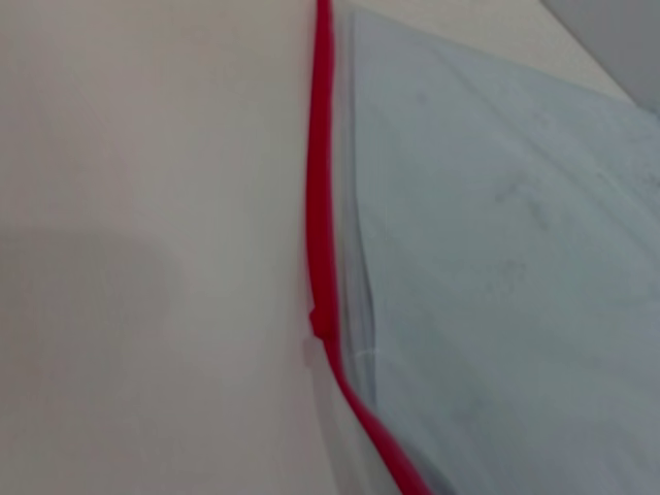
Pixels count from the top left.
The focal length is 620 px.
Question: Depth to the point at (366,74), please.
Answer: roughly 32.9 centimetres

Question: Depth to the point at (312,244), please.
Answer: roughly 25.2 centimetres

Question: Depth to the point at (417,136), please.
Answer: roughly 32.1 centimetres

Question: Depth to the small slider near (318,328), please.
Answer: roughly 23.6 centimetres

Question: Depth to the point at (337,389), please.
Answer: roughly 22.8 centimetres

